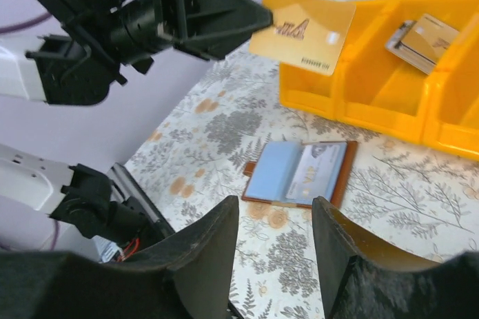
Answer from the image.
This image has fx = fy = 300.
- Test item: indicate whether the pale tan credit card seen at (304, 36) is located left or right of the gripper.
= right
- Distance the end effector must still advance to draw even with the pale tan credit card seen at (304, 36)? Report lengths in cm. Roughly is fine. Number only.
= 15
